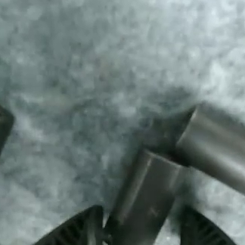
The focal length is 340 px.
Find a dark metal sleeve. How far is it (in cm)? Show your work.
Location: (144, 193)
Opposite edges: (120, 193), (166, 215)
Span in pixels = √((166 − 120)² + (215 − 193)²) = 51 px
True span ≈ 1.6 cm
Depth = focal length × true span ÷ span in pixels = 340 × 1.6 ÷ 51 = 10.7 cm
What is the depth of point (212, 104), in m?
0.11
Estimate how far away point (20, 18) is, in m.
0.11
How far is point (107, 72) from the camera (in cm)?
11.2
